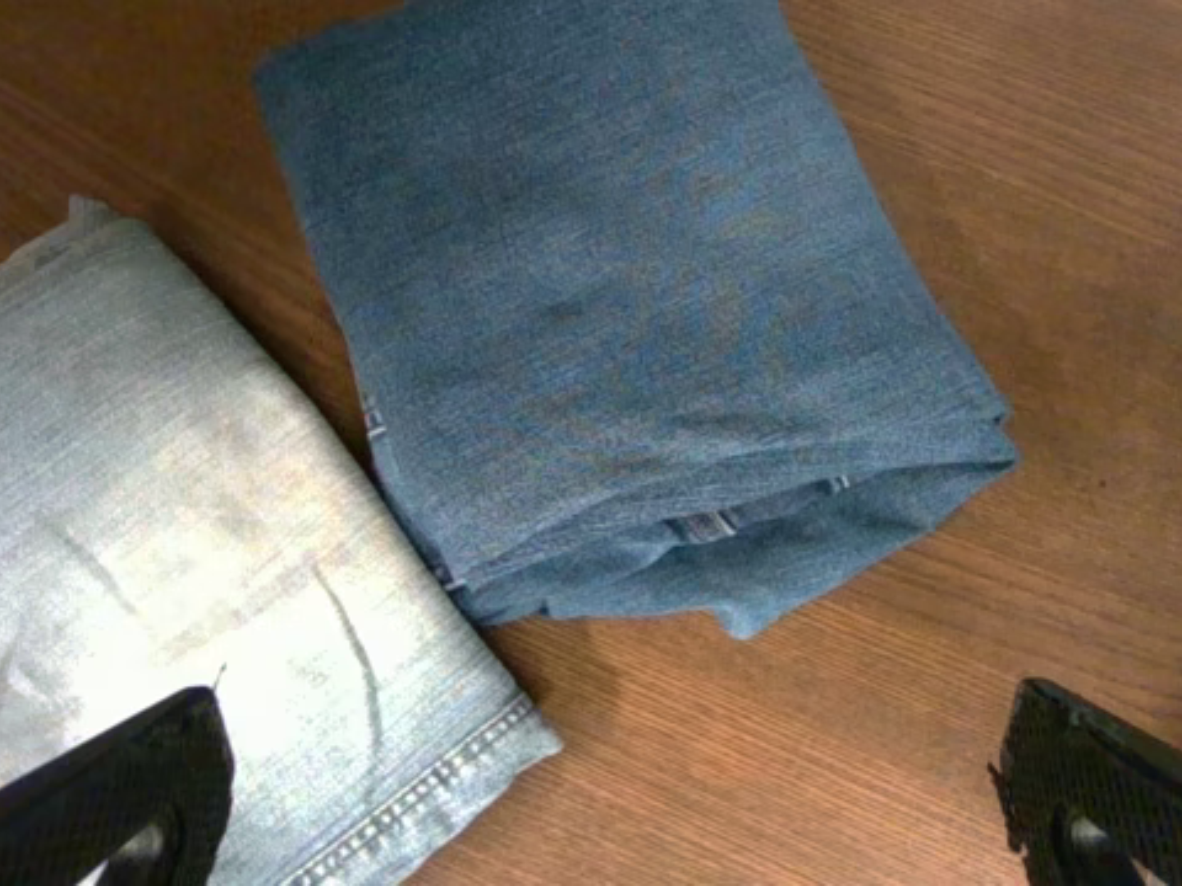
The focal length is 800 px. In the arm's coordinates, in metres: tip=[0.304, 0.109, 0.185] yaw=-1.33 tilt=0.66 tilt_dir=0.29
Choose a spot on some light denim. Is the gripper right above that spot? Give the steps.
Light denim: pixel (119, 540)
Where the gripper would land: (639, 651)
Offset right in the picture ≈ -0.167 m
Offset up in the picture ≈ 0.035 m
Picture right, in the arm's axes = (cos(yaw), sin(yaw)) = (cos(-1.33), sin(-1.33)) = (0.238, -0.971)
Picture up, in the arm's axes = (-sin(yaw), cos(yaw)) = (0.971, 0.238)
Move = offset right × picture right + offset up × picture up = -0.167 × (0.238, -0.971) + 0.035 × (0.971, 0.238) = (-0.006, 0.170) m
Goal = tip + move = (0.304, 0.109) + (-0.006, 0.170) = (0.298, 0.279) m
Length of the move = √((-0.006)² + 0.170²) = 0.170 m
Lined up (within 0.02 m)? 0.170 ≥ 0.02, so no
